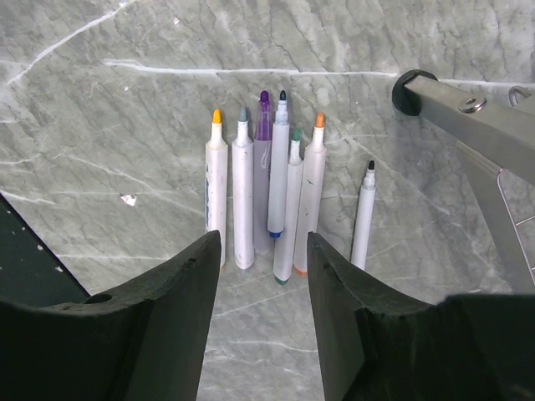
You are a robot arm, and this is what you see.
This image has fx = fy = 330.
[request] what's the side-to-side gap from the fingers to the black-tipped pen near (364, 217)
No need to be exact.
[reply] I'd say 6 cm right.
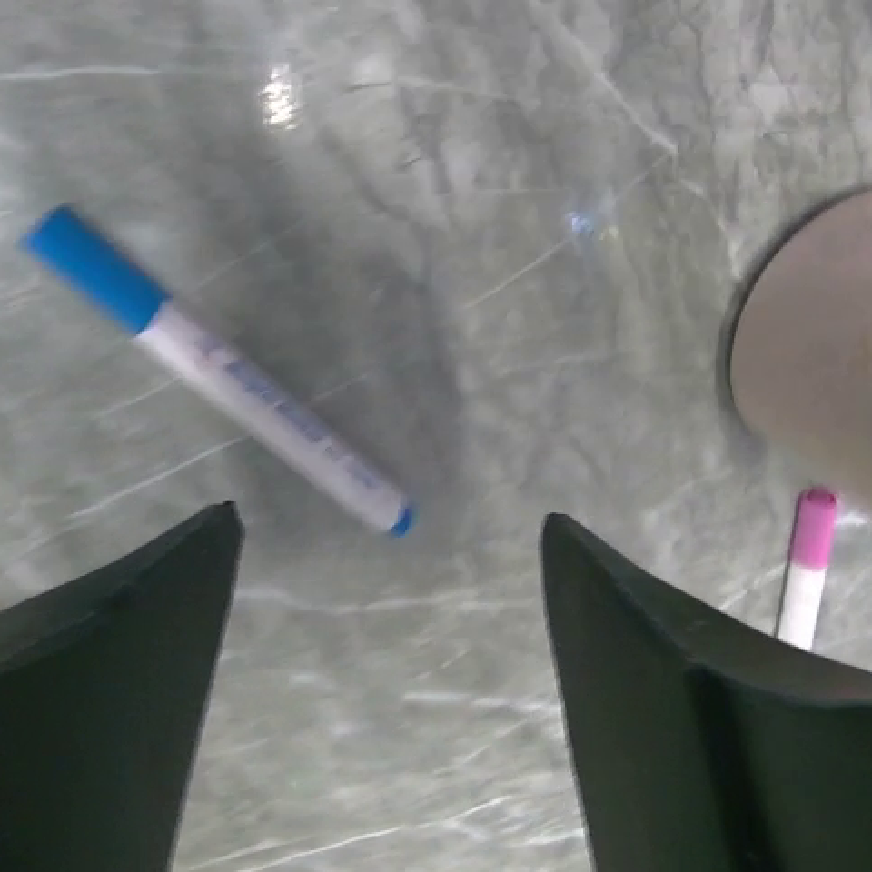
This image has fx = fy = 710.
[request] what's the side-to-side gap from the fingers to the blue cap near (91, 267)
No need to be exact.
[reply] I'd say 7 cm left.
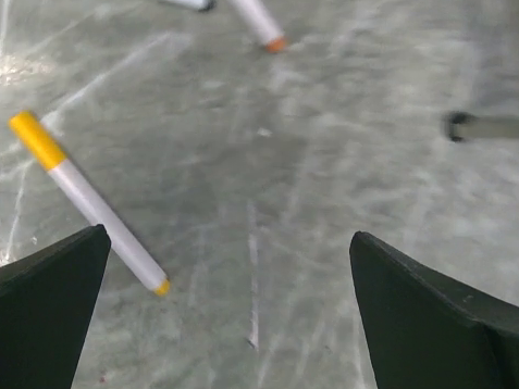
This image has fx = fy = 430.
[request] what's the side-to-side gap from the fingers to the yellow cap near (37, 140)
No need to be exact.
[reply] I'd say 10 cm left.
